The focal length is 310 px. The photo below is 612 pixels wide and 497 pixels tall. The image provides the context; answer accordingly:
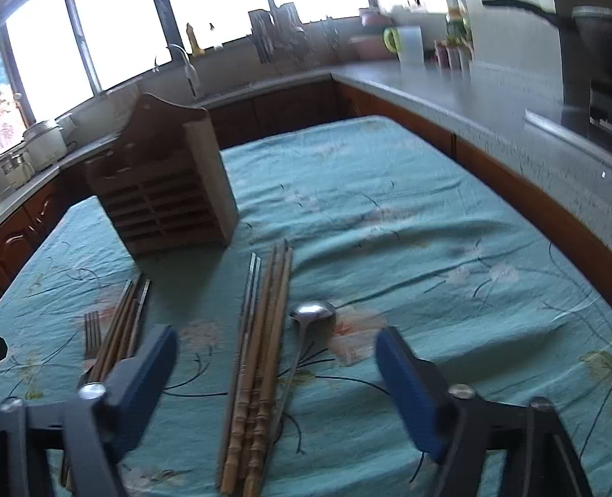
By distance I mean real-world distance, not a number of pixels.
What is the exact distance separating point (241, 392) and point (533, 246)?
0.275 meters

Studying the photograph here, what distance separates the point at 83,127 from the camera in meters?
1.563

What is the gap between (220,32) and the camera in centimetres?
154.1

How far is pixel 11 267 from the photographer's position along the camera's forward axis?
0.826m

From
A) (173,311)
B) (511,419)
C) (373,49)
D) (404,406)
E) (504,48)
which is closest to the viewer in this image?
(511,419)

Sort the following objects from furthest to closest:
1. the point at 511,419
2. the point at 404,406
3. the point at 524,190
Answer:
the point at 524,190
the point at 404,406
the point at 511,419

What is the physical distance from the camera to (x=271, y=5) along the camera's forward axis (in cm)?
148.5

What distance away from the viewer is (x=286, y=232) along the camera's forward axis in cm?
33.1

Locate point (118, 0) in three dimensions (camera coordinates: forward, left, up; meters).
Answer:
(1.280, 1.189, 1.661)

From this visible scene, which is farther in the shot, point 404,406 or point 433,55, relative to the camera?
point 433,55

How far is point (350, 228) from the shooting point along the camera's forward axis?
312 millimetres

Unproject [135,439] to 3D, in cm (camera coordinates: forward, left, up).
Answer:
(6.2, 4.3, -5.1)

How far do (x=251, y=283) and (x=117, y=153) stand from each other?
0.791ft

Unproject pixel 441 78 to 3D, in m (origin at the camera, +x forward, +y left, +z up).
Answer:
(0.695, -0.378, 0.454)

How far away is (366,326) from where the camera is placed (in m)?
0.215

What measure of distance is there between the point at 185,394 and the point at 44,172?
179.4cm

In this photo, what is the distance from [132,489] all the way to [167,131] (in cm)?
34.5

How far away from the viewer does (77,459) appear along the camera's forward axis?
0.039m

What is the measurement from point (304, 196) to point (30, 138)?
77.17 inches

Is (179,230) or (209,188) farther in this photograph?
(179,230)

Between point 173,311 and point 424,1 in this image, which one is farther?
point 424,1

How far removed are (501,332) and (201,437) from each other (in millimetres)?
208

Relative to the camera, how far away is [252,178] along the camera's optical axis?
47.7 centimetres
